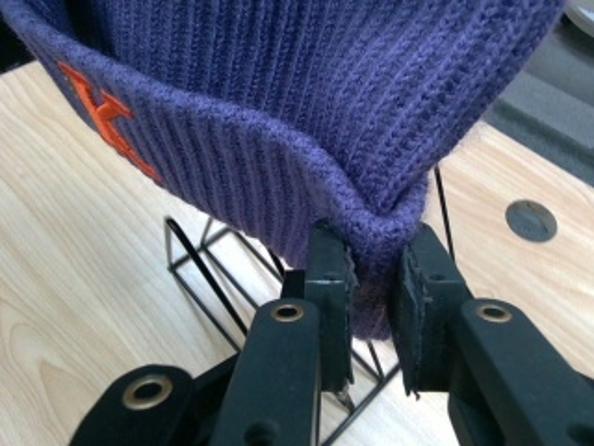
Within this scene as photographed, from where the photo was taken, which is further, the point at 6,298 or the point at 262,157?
the point at 6,298

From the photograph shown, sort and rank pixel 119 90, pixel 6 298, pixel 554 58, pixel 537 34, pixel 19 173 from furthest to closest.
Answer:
pixel 554 58 → pixel 19 173 → pixel 6 298 → pixel 119 90 → pixel 537 34

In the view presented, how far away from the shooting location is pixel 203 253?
1.191ft

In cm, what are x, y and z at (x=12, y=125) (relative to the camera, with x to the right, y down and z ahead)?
(-30.2, -10.4, 45.7)

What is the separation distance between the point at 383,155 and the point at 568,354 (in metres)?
0.31

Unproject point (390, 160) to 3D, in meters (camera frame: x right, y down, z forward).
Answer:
(0.022, -0.014, 0.092)

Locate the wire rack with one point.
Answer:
(210, 270)

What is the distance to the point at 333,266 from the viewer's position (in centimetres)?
8.3

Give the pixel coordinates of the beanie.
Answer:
(312, 140)

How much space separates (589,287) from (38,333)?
45.8 centimetres

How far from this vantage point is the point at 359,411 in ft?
0.94

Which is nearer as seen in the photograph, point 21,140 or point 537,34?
point 537,34

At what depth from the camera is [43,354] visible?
1.057 feet

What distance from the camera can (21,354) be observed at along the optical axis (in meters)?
0.32

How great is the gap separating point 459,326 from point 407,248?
2.4 cm

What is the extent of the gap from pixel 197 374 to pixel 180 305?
0.06m

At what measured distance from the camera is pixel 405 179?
0.09 metres

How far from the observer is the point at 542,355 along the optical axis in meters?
0.06

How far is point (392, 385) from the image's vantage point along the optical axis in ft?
0.97
